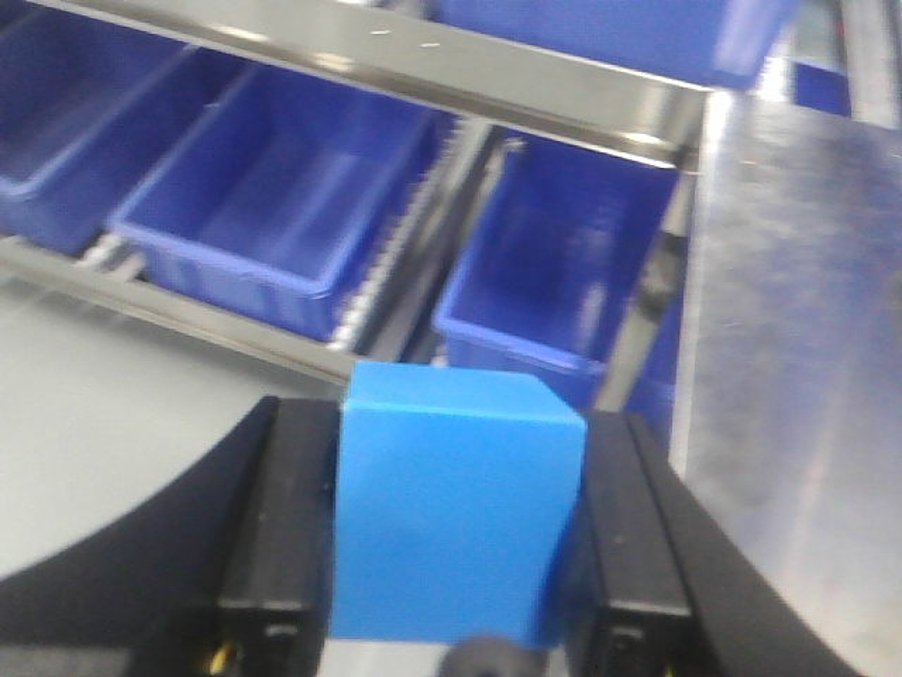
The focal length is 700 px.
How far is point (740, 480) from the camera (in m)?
0.353
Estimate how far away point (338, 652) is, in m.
1.010
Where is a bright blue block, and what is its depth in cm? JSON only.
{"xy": [454, 523], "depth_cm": 10.0}
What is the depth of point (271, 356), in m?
1.123
